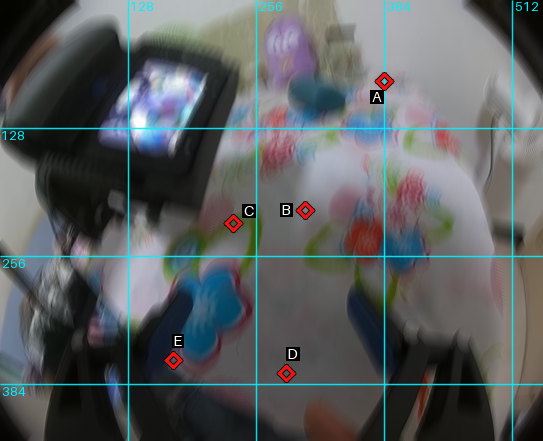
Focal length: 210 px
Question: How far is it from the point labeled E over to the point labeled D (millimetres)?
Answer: approx. 92 millimetres

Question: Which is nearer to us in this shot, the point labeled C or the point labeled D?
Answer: the point labeled D

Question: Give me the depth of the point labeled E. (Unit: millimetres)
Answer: approx. 130 millimetres

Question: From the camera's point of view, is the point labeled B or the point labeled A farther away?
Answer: the point labeled A

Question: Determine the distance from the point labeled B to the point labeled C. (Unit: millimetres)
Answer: approx. 70 millimetres

